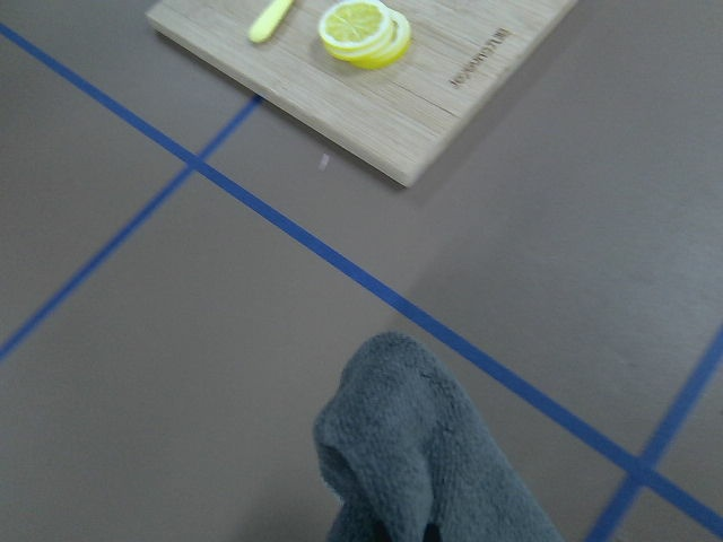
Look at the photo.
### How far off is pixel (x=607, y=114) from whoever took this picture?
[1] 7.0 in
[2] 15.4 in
[2]

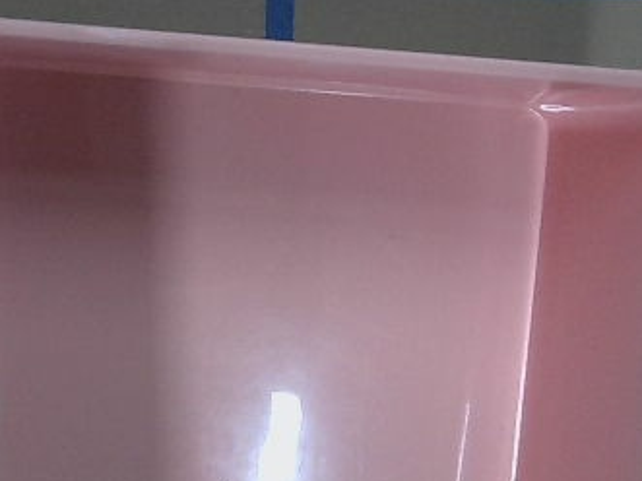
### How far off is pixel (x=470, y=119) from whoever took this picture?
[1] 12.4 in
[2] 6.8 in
[1]

